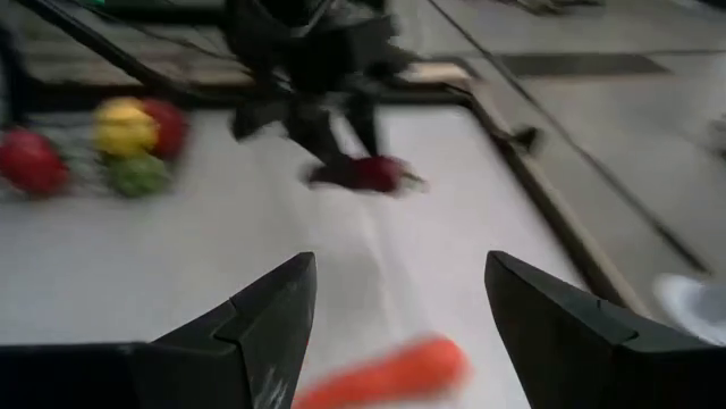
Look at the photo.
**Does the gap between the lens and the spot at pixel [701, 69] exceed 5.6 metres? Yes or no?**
no

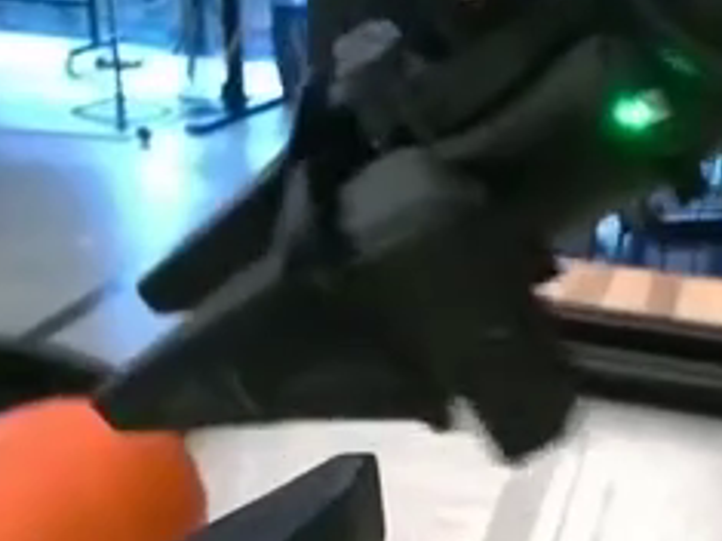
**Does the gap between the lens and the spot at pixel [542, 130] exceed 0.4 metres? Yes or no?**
no

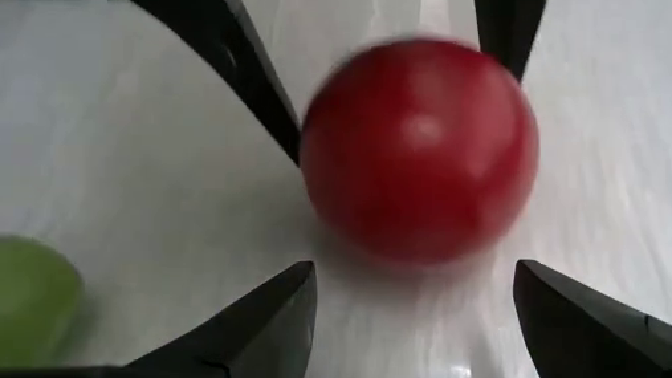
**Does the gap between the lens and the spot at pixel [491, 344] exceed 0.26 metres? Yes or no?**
no

